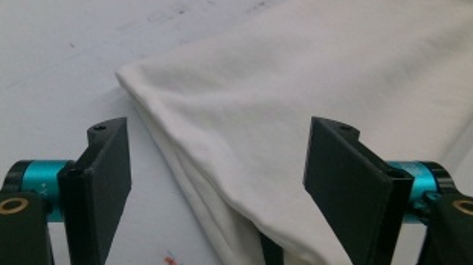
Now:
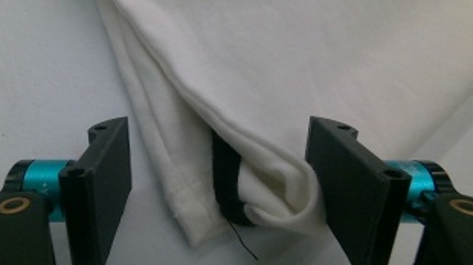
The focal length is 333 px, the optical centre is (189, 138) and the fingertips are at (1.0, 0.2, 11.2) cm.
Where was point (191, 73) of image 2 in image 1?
[233, 182]
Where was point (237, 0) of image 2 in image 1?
[253, 116]
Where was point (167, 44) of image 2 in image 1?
[212, 162]
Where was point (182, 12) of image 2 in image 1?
[217, 132]
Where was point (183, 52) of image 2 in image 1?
[224, 166]
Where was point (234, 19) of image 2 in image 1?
[257, 134]
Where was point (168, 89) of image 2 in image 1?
[220, 199]
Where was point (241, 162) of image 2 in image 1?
[283, 253]
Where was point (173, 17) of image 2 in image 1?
[211, 136]
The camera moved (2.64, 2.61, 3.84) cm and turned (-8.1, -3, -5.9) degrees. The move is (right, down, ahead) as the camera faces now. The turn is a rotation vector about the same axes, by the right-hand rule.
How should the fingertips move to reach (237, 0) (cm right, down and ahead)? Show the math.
Same point in image 1: (253, 116)
Lens distortion: small
Corrected for the turn = (253, 116) rotated by (8.1, 3, 5.9) degrees = (277, 75)
Parallax in y = 75 - 0 = 75 px
Pixels from centre = 75 - 138 = -63 px
Depth = (focal length × move down - pixels from centre × move ahead) / parallax = (333 × 2.61 - (-63) × 3.84) / 75 = (869.13 - (-241.92)) / 75 = 1111.05 / 75 = 14.8 cm
Right of the camera = (x - centre x) × depth / focal length = (237 - 189) × 14.8 / 333 = 2.1 cm
Down from the camera = (y - centre y) × depth / focal length = (0 - 138) × 14.8 / 333 = -6.1 cm
From the fingertips = (right, down, depth) - fingertips = (2.1, -6.1, 14.8) - (1.0, 0.2, 11.2) = (1.1, -6.3, 3.6) cm
Between the fingers? no
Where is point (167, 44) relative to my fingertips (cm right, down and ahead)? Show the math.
Same point in image 1: (212, 162)
Lens distortion: small
Corrected for the turn = (212, 162) rotated by (8.1, 3, 5.9) degrees = (229, 118)
Parallax in y = 118 - 44 = 74 px
Pixels from centre = 118 - 138 = -20 px
Depth = (focal length × move down - pixels from centre × move ahead) / parallax = (333 × 2.61 - (-20) × 3.84) / 74 = (869.13 - (-76.8)) / 74 = 945.93 / 74 = 12.8 cm
Right of the camera = (x - centre x) × depth / focal length = (167 - 189) × 12.8 / 333 = -0.8 cm
Down from the camera = (y - centre y) × depth / focal length = (44 - 138) × 12.8 / 333 = -3.6 cm
From the fingertips = (right, down, depth) - fingertips = (-0.8, -3.6, 12.8) - (1.0, 0.2, 11.2) = (-1.8, -3.8, 1.6) cm
Between the fingers? no
